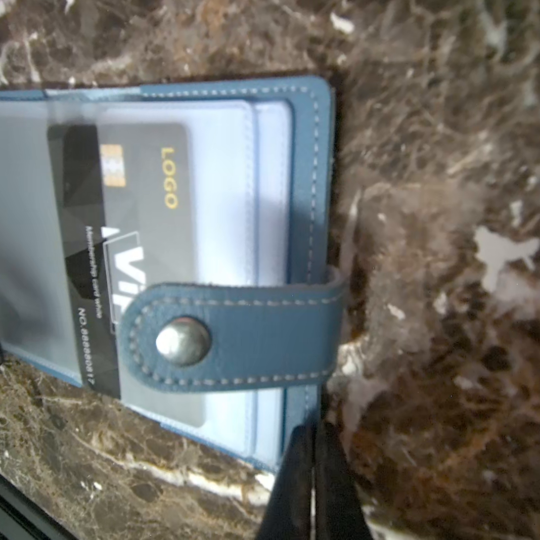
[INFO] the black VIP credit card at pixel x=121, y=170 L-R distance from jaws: 5.4cm left.
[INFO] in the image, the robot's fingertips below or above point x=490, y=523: Above.
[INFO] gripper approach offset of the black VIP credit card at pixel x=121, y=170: 3.6cm.
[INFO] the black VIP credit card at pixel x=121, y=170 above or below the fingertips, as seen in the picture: Above.
